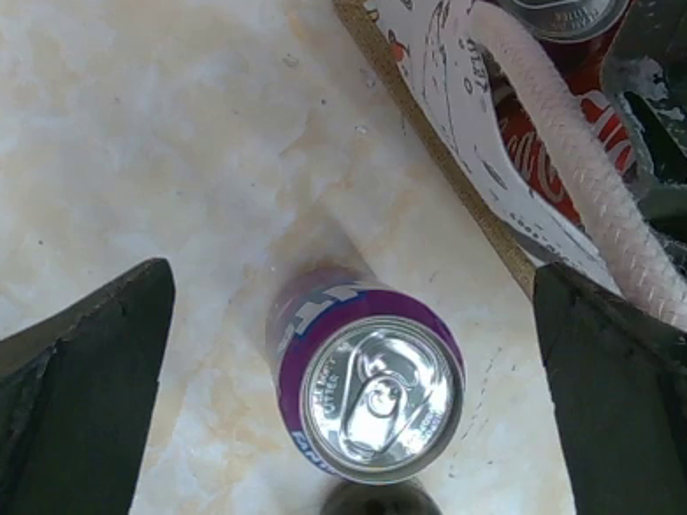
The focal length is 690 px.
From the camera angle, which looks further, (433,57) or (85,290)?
(85,290)

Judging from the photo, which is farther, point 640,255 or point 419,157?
point 419,157

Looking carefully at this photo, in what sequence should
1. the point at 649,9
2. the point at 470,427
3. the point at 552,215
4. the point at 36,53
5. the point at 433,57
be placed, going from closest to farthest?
the point at 649,9 → the point at 552,215 → the point at 433,57 → the point at 36,53 → the point at 470,427

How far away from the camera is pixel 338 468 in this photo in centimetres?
22.4

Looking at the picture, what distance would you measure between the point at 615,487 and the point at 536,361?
0.839ft

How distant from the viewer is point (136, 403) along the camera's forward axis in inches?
5.08

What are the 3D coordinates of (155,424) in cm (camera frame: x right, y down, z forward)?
(-8.6, 7.6, 32.4)

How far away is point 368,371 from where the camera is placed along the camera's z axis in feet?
0.730

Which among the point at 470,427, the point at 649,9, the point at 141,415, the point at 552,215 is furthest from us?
the point at 470,427

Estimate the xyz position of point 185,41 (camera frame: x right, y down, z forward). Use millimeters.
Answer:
(-74, -101, 315)

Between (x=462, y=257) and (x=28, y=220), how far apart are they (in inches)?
8.07

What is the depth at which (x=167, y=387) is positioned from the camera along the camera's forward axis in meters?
0.324

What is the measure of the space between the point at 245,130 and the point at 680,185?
22.8 centimetres

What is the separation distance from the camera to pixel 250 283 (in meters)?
0.327

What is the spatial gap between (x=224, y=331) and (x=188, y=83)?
0.385 feet

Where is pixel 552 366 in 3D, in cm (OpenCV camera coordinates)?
(4.1, 2.1, 13.8)

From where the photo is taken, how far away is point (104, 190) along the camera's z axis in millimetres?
313

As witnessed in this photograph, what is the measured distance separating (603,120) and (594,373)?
0.137m

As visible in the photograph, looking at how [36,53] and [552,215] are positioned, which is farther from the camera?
[36,53]

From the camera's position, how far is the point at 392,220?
33.7 centimetres

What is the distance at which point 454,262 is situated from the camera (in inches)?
13.54

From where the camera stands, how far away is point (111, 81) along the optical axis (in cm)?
31.0

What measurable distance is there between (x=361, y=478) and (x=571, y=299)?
0.409 feet
